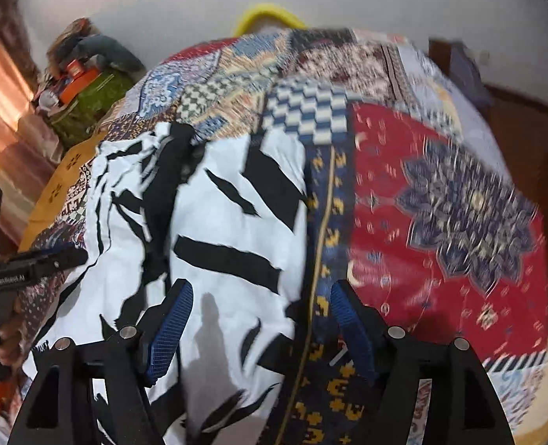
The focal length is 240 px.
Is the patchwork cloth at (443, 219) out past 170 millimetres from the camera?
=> No
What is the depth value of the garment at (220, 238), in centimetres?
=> 14.6 centimetres
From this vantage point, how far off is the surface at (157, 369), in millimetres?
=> 63 millimetres
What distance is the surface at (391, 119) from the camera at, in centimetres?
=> 17.7 centimetres
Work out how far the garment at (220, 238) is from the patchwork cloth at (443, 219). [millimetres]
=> 142 millimetres
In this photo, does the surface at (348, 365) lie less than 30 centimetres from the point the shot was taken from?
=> Yes
